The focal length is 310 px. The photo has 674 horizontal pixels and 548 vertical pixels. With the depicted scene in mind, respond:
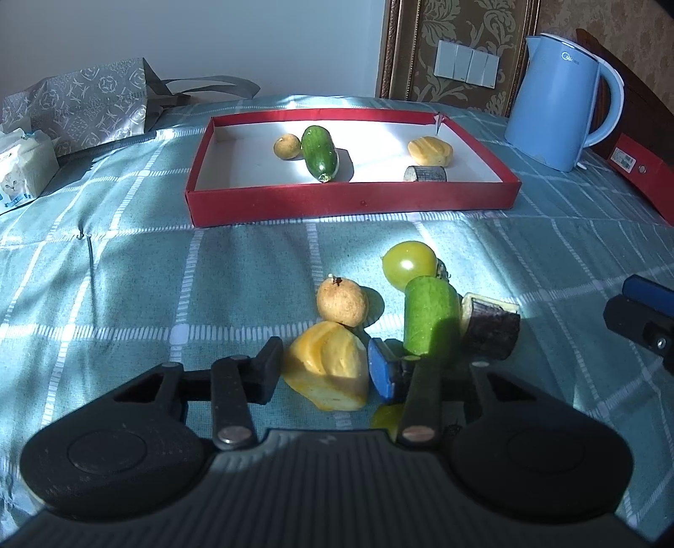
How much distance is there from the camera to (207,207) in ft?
0.730

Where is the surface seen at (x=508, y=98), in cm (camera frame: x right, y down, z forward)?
(47.0, -43.8, 62.9)

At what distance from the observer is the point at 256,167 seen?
0.305 meters

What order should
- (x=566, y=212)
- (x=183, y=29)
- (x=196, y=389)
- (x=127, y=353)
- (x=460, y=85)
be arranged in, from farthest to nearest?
(x=460, y=85) > (x=183, y=29) > (x=566, y=212) > (x=127, y=353) > (x=196, y=389)

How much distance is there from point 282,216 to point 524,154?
1.464ft

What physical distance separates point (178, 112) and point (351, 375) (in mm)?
515

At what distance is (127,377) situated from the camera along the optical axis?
0.470 feet

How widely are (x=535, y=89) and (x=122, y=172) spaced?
2.036 feet

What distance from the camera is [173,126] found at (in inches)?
15.44

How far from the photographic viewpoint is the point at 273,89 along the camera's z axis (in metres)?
0.630

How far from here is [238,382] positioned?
0.283 ft

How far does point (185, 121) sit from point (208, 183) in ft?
0.738

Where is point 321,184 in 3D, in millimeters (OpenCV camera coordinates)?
(-5, -61, 227)

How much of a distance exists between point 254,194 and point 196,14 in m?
0.590

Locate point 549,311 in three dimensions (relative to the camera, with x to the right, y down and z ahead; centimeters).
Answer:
(17.3, 3.4, 19.7)

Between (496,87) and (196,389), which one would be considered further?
(496,87)

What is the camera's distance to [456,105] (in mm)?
640

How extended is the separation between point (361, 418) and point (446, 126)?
0.392 meters

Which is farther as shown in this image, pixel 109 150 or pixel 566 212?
pixel 109 150

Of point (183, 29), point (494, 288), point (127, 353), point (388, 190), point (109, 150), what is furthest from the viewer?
point (183, 29)

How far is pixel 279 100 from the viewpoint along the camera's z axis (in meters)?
0.490

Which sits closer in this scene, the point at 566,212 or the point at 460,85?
the point at 566,212

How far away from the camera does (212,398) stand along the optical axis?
0.076 metres
